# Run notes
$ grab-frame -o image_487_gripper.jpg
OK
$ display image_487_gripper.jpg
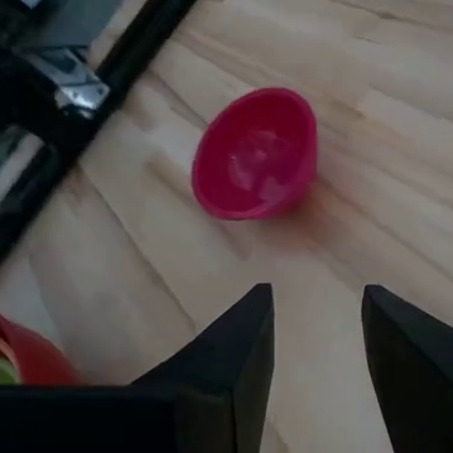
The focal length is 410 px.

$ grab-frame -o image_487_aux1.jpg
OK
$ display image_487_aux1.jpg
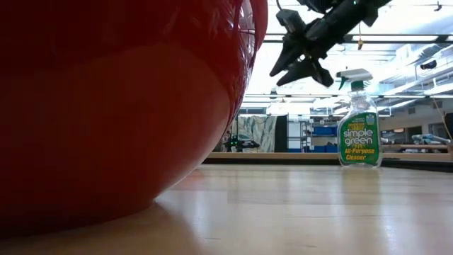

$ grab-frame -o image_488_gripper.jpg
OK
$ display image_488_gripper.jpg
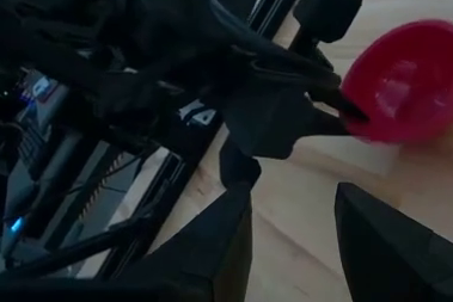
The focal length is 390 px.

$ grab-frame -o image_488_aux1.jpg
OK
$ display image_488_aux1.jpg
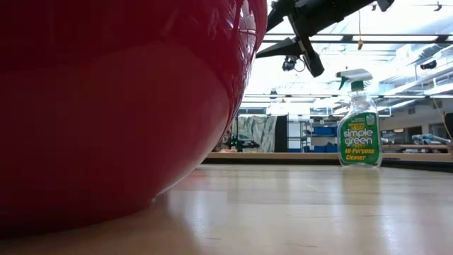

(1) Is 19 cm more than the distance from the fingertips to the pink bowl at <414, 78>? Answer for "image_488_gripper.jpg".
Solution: nope
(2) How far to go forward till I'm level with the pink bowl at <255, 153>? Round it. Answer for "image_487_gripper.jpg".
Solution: About 26 cm, forward only.
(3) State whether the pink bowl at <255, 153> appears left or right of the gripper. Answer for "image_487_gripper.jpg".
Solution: Left, judging by the image.
